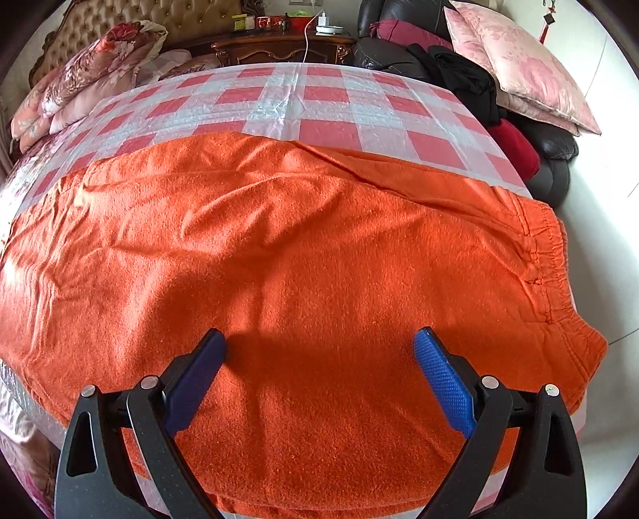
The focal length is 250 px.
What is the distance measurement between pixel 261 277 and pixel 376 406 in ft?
0.28

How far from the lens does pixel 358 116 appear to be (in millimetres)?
239

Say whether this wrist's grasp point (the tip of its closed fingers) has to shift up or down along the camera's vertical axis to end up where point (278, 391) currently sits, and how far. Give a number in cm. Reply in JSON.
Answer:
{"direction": "down", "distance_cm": 2.0}

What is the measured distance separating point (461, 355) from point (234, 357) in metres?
0.11

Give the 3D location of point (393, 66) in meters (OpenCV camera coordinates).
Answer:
(0.185, -0.509, 0.457)

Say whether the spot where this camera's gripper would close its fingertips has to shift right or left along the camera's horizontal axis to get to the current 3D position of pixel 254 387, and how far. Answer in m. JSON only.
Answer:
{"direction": "left", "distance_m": 0.031}

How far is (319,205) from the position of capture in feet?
0.42

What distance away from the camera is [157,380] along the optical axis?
0.06 metres

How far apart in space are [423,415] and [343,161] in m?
0.15

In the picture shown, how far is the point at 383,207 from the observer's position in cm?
12.6

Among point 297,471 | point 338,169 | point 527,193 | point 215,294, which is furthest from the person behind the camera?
point 527,193

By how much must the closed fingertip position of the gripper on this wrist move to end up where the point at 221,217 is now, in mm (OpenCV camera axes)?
(-58, -64, 2)

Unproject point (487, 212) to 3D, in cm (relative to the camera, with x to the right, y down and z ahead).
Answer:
(11.7, -3.7, 14.3)

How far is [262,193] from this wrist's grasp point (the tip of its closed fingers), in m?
0.08

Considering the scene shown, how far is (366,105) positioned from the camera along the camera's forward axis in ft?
0.84

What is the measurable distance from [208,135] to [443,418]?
0.772 ft

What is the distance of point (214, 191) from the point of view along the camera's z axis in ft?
0.45

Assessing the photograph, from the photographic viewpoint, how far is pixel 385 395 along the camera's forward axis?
0.10m

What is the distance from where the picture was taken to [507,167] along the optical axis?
0.23 m

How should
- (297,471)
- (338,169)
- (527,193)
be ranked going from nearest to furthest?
(297,471), (338,169), (527,193)

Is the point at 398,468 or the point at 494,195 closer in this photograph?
the point at 398,468

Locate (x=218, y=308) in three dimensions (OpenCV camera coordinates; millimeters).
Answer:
(-51, 21, 114)

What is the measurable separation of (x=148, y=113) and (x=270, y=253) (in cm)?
34.1

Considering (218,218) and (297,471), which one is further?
(218,218)

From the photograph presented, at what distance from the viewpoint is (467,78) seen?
1.503 ft

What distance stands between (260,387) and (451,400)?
0.08m

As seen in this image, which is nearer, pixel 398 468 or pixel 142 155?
pixel 398 468
